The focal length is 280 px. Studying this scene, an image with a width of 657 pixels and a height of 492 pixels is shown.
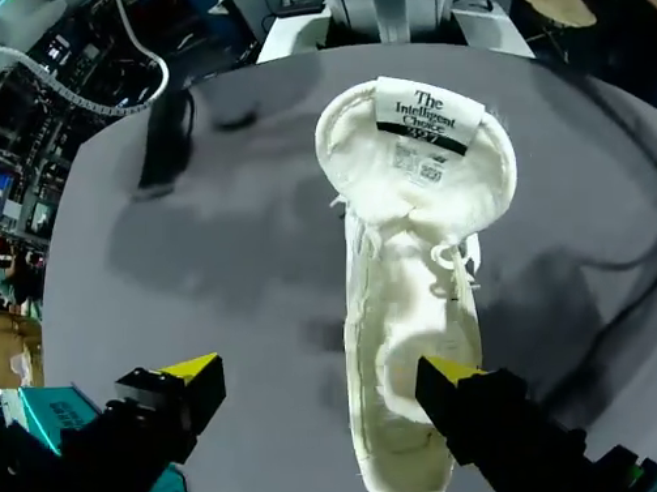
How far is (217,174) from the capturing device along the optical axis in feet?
1.028

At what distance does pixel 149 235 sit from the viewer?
1.069 feet

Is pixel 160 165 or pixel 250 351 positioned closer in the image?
pixel 250 351

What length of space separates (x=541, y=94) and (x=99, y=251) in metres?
0.709

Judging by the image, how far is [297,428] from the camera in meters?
0.219

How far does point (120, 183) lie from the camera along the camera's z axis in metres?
0.385

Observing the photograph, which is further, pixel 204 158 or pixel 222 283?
pixel 204 158

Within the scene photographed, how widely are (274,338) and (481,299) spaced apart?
0.190 m

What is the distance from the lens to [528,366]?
0.179 m

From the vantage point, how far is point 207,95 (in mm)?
367

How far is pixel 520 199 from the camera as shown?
216mm

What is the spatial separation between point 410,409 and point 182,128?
1.496ft

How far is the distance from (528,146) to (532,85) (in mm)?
114

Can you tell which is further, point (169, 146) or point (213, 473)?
point (169, 146)

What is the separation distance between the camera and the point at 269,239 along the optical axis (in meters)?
0.271

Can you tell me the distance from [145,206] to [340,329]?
0.330 metres

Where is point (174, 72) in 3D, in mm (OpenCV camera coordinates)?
(-1360, -1555, 1807)

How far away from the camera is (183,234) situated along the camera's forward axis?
0.306 meters

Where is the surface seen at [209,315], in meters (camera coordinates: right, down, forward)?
(-0.128, 0.073, 0.271)

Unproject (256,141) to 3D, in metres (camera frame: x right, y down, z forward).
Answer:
(-0.086, -0.126, 0.308)

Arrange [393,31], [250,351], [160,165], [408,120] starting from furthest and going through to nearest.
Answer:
[393,31], [160,165], [250,351], [408,120]

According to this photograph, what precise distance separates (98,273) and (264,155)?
0.357 m

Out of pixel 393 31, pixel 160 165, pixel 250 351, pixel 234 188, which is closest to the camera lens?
pixel 250 351
